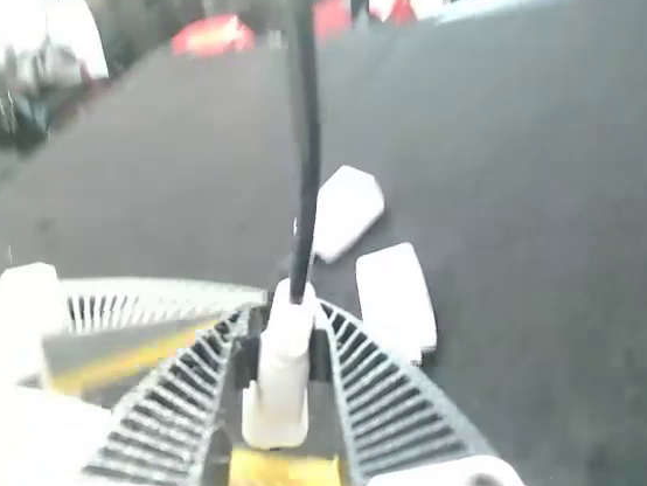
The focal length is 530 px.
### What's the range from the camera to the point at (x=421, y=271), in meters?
about 0.272 m

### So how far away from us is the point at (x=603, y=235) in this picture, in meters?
about 0.240 m

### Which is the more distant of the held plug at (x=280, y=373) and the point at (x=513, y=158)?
the point at (x=513, y=158)

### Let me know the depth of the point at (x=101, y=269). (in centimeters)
about 42.3 cm

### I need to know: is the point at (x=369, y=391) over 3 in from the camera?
yes

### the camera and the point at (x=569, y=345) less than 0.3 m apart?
yes

